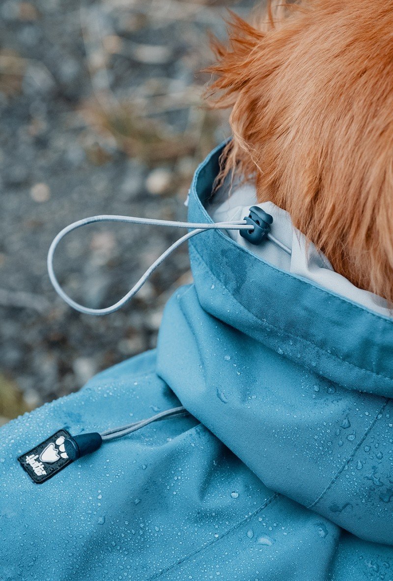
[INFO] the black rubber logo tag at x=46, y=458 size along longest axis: 2.9 cm
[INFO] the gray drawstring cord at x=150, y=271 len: 10.3 cm
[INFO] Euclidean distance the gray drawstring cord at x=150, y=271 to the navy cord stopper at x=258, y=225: 5.9 cm
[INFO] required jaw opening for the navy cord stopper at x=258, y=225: 1.2 cm
